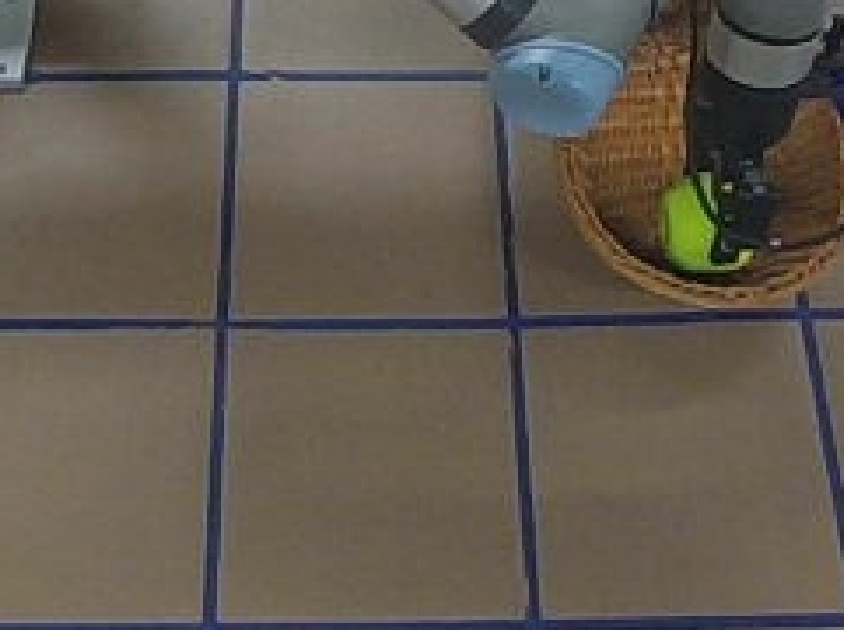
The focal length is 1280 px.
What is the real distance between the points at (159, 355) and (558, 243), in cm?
34.8
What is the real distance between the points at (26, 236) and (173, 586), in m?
0.33
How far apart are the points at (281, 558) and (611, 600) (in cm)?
24.8
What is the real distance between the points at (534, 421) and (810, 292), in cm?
25.6
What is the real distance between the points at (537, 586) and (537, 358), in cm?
18.0
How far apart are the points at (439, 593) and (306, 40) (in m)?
0.51
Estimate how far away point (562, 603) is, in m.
0.95
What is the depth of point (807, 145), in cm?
108.9
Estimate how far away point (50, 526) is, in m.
0.98
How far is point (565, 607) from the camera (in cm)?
95.3
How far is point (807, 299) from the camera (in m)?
1.06
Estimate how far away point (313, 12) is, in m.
1.22
